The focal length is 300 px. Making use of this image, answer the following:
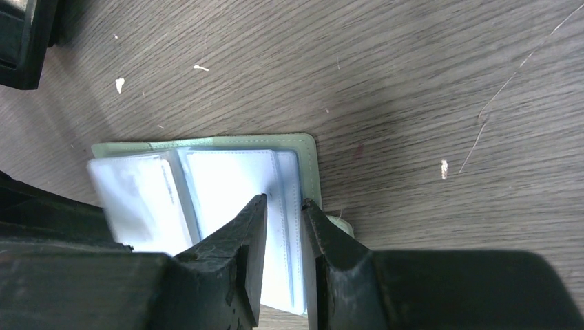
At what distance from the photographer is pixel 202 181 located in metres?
0.17

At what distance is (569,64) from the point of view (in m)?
0.09

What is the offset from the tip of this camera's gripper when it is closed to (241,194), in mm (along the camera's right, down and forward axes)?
(-22, -4, 12)

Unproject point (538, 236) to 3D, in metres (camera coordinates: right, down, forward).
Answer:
(0.097, 0.026, 0.114)

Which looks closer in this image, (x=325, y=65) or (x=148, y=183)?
(x=325, y=65)

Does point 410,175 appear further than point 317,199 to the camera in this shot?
No

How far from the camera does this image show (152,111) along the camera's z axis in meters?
0.18

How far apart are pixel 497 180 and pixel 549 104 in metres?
0.03

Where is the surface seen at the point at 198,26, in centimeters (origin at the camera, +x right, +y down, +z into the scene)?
(-4.4, -7.0, 14.5)

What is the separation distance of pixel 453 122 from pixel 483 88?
0.049 ft

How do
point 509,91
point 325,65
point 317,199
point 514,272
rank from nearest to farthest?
point 514,272 → point 509,91 → point 325,65 → point 317,199

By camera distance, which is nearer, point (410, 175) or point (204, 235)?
point (410, 175)

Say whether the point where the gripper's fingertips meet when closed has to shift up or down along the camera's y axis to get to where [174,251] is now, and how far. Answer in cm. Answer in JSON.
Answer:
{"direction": "down", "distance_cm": 3.7}

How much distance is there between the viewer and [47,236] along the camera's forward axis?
165 mm

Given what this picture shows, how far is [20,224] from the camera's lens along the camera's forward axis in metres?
0.17

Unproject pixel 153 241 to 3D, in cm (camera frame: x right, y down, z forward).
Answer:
(-9.2, 4.9, 20.1)

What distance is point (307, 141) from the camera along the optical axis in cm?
14.0

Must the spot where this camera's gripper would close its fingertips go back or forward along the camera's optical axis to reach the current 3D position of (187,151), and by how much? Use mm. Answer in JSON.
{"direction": "forward", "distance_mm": 19}

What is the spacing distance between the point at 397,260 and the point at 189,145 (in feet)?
0.51

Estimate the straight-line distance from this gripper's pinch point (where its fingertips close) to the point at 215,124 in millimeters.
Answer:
57

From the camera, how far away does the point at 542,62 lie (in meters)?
0.10

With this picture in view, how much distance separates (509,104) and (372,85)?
48 mm

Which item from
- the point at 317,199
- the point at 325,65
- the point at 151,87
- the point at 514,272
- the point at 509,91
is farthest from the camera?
the point at 151,87

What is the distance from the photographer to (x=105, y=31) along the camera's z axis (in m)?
0.17

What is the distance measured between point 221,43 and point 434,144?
0.349 ft

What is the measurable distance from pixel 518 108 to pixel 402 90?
1.56 inches

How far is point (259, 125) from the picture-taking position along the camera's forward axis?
0.15 metres
